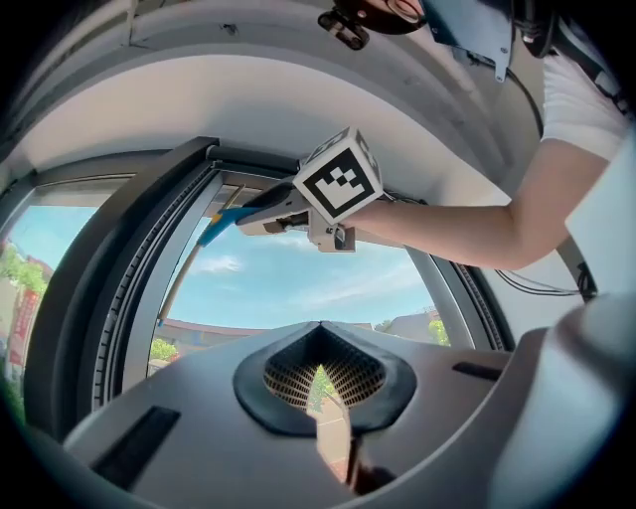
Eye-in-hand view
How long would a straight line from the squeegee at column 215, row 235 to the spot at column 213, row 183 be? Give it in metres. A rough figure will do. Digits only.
0.21

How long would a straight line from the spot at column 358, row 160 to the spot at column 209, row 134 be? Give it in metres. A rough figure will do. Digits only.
0.51

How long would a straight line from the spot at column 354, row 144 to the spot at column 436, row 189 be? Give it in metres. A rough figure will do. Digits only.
0.69

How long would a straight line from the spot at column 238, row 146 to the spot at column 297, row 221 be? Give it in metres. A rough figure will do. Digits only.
0.41

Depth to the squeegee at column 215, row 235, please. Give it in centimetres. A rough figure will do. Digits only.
20

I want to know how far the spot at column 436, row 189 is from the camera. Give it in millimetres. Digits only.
543

